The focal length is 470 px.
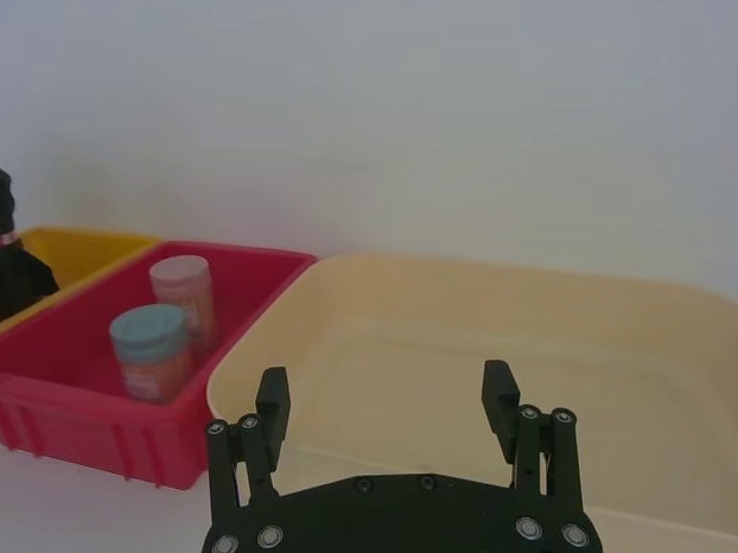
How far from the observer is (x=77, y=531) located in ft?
0.906

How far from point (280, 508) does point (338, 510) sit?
1.4 cm

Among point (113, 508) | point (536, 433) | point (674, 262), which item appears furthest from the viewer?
point (674, 262)

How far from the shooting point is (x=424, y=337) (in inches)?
17.67

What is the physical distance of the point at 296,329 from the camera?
394 mm

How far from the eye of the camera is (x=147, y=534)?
0.274 meters

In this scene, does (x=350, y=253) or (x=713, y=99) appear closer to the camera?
(x=713, y=99)

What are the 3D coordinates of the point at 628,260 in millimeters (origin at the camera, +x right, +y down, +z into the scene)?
(221, -14, 395)

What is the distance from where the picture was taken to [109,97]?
465 mm

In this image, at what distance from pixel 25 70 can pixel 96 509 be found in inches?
17.54

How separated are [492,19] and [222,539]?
382 mm

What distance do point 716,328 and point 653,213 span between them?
110 millimetres

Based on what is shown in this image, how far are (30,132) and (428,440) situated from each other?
1.735 ft

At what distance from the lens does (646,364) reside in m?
0.389

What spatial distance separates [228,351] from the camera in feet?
1.025

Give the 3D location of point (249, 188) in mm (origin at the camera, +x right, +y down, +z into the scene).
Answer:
(-120, -89, 470)

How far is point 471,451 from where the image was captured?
0.334 meters

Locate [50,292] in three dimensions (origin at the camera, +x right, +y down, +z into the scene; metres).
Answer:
(-0.349, 0.018, 0.506)

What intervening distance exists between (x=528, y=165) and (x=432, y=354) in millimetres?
186

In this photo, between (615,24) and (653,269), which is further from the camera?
(653,269)

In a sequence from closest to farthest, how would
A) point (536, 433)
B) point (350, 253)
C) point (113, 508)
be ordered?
point (536, 433), point (113, 508), point (350, 253)

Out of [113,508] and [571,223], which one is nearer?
[113,508]

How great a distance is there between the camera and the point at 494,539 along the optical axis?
0.099 m
